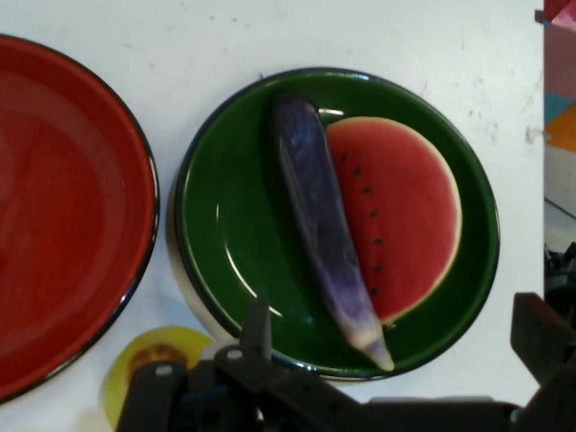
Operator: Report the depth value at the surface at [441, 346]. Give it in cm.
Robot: 34.3
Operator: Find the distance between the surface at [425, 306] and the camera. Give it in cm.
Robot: 36.2
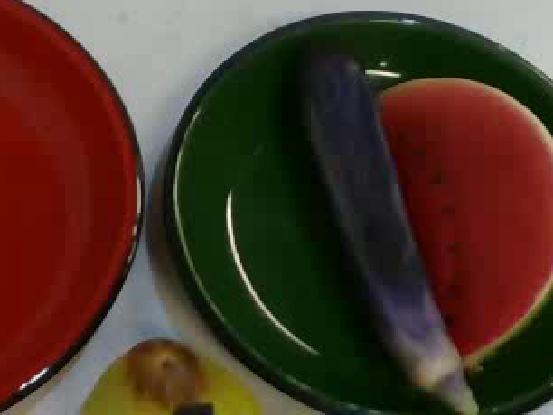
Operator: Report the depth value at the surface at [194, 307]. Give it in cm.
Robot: 50.8
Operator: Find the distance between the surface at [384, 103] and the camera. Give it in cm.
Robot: 55.1
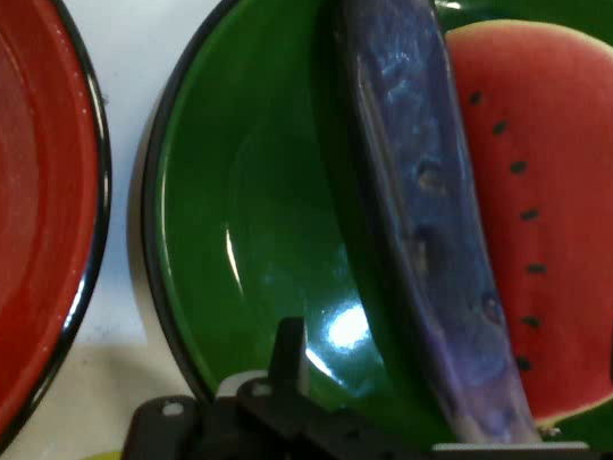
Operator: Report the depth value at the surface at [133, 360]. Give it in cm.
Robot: 23.7
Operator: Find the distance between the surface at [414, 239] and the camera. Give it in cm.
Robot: 22.4
